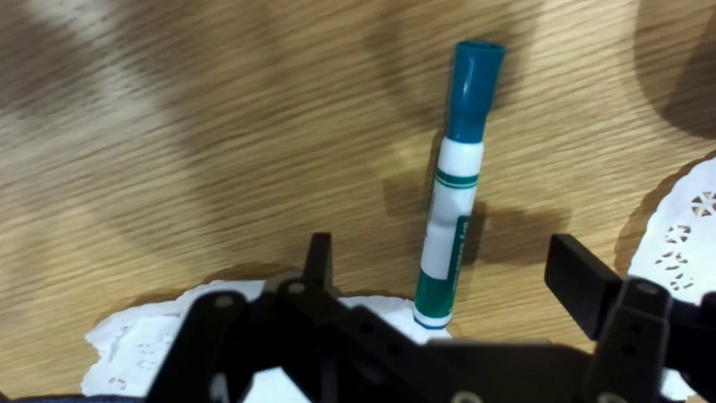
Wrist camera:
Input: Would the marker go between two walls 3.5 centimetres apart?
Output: yep
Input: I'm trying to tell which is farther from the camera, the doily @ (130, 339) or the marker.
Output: doily
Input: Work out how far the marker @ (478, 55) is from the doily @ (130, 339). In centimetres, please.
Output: 23.8
